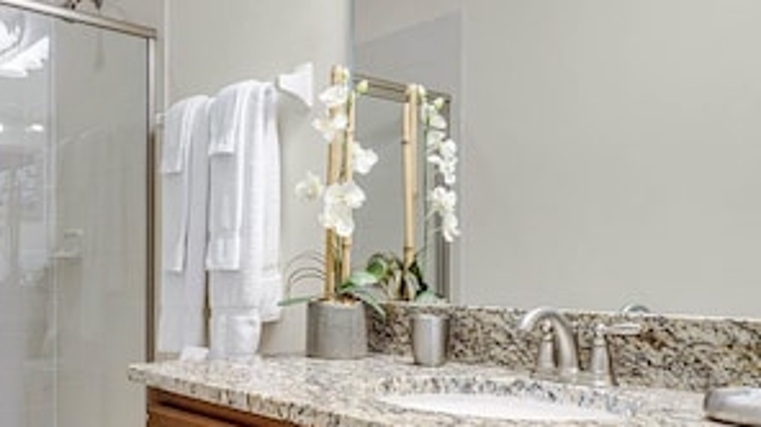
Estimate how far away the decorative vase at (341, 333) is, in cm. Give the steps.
Edges: (306, 329), (367, 329)
Physical size ≈ 13.2 cm
Size in pixels = 367 - 306 = 61 px
Focal length ≈ 750 px
Depth = focal length * physical size / size in pixels = 750 * 13.2 / 61 = 162.3 cm
